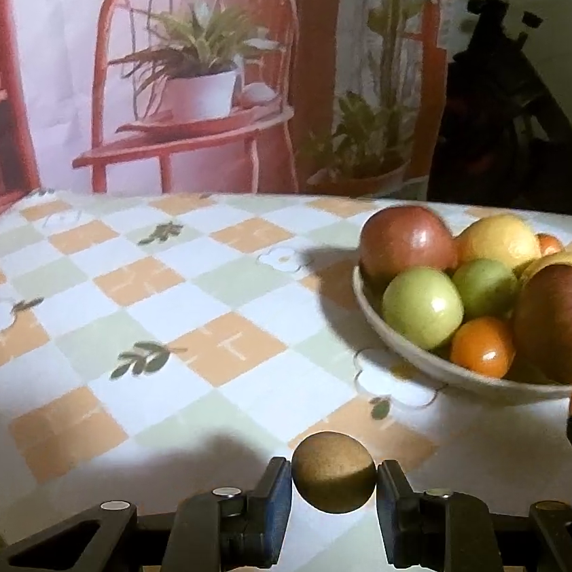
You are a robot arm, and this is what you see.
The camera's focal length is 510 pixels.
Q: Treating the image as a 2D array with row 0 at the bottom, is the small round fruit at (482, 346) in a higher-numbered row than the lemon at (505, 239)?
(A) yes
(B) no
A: (B)
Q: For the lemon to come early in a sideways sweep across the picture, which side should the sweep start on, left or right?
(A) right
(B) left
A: (A)
